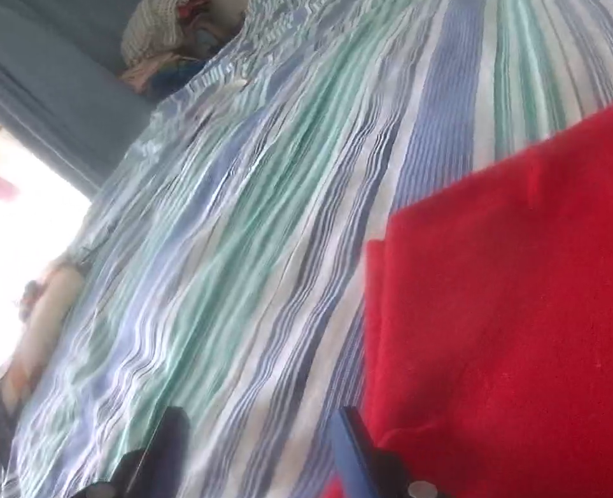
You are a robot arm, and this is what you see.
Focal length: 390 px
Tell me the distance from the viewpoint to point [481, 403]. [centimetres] Maybe 12.3 centimetres.
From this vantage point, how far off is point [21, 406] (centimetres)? 48.6 centimetres, roughly.
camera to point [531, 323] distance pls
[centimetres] That's 13.1 centimetres.
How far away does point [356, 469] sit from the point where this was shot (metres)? Depth: 0.082 metres.
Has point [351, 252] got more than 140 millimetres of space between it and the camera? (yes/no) Yes
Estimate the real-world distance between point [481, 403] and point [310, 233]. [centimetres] Close to 16.8 centimetres.
